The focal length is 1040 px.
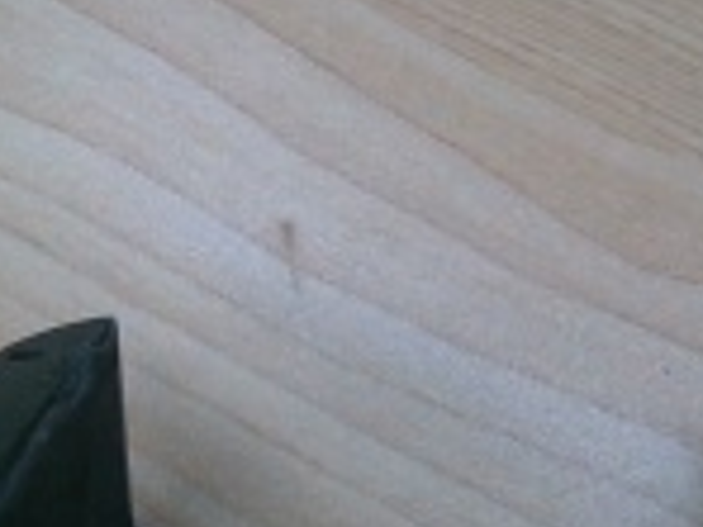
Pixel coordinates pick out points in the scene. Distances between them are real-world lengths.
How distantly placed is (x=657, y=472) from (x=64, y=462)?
0.063 meters

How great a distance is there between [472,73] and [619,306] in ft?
0.126

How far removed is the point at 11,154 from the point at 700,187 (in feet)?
0.282

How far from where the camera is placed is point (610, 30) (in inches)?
5.56

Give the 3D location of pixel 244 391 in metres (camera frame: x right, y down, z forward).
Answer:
(-0.012, 0.014, 0.113)

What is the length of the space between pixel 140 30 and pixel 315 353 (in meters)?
0.055

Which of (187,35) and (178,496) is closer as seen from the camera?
(178,496)

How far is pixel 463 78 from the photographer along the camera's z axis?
13.7 centimetres

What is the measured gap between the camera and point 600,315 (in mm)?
118

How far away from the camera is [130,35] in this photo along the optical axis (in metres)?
0.142

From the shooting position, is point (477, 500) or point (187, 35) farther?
point (187, 35)

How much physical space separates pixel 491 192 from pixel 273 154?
2.8cm

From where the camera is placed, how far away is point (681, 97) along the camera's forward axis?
135 millimetres

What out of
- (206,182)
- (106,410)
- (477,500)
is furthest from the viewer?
(206,182)

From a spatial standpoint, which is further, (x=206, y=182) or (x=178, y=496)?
(x=206, y=182)

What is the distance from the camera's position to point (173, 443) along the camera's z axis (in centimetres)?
11.0

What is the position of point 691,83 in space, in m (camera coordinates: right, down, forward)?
(0.045, -0.024, 0.136)

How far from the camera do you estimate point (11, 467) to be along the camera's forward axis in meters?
0.067

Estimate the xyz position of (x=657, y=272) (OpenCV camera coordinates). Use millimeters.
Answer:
(36, 1, 121)

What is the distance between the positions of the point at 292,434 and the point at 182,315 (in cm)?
1.9

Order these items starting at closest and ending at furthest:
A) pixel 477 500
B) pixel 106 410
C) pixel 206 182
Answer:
pixel 106 410, pixel 477 500, pixel 206 182

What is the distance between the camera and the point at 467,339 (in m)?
0.117

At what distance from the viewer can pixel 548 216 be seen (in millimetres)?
125
